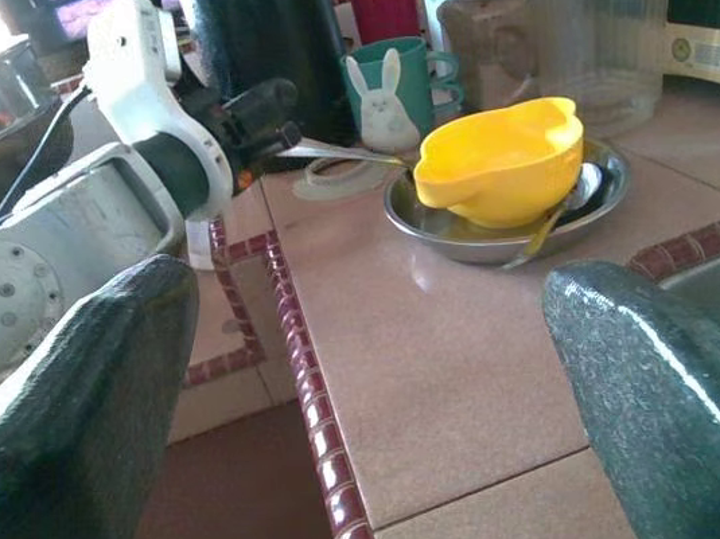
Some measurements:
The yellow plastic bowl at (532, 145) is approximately 0.103 meters in width.
